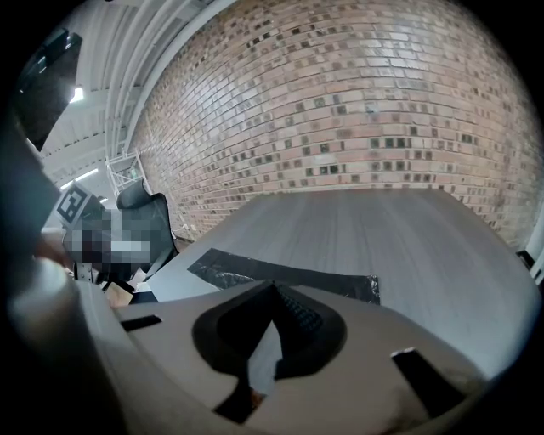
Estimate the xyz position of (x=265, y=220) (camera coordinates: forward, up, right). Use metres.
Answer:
(0.530, -0.023, -0.029)

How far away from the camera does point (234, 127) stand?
74.4 cm

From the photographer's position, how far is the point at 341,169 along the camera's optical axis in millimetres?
612

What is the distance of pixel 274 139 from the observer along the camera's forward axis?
2.248 ft

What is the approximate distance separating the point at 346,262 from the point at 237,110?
0.966 m

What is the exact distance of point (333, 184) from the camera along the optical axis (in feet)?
2.189

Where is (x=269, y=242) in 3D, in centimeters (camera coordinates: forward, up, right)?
(39.1, -8.6, -0.8)

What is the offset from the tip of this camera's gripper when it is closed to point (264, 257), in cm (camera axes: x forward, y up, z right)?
(23.1, -6.1, -1.4)

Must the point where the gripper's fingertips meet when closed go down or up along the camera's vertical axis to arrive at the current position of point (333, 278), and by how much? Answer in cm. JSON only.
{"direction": "down", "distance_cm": 7.6}

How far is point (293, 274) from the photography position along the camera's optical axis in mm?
264

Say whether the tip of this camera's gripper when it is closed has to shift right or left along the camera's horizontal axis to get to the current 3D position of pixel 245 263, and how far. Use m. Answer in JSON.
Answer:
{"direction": "left", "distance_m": 0.066}

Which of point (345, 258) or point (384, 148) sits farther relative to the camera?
point (384, 148)

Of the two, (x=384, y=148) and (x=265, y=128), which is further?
(x=265, y=128)

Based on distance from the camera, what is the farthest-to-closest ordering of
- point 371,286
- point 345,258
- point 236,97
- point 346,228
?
point 236,97
point 346,228
point 345,258
point 371,286

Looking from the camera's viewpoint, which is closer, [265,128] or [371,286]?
[371,286]

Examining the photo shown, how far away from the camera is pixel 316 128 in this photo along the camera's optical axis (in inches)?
22.32

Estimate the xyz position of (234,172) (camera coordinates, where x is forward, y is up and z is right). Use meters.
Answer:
(0.917, 0.323, -0.289)

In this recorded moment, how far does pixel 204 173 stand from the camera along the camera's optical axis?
106.6 centimetres

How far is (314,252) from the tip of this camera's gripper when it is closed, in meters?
0.235

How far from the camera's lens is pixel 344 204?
49.6 centimetres

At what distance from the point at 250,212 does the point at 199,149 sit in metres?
0.831

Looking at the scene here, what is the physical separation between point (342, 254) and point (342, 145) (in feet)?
1.820

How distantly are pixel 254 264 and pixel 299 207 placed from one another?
13.46 inches

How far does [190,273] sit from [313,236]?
0.382 metres

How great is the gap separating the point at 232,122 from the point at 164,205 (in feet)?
2.341

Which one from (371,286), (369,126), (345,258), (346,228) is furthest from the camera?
(369,126)

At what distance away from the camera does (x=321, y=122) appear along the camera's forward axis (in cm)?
54.2
